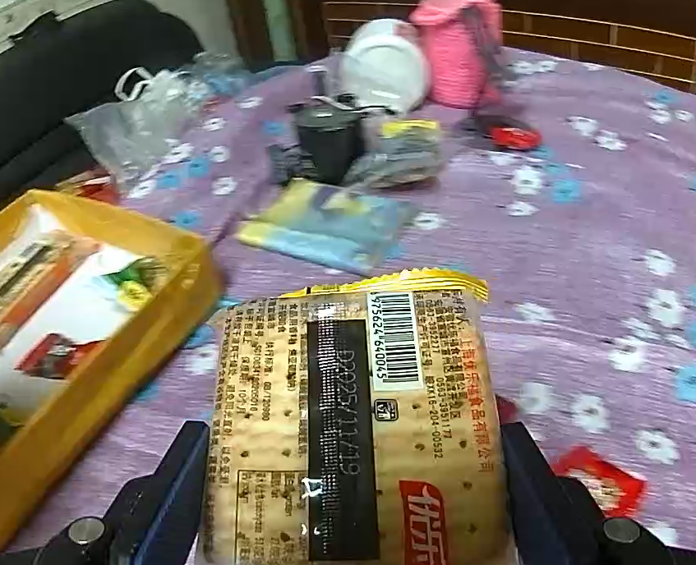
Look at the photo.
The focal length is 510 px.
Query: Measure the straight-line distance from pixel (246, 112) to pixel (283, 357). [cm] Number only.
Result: 39.4
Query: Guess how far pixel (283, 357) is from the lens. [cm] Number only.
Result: 12.3
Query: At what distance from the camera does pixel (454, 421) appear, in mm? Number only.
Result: 109
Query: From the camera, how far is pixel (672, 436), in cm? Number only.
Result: 20.0
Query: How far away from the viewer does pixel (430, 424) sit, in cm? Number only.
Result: 10.9
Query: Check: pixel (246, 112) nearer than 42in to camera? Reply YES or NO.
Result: YES
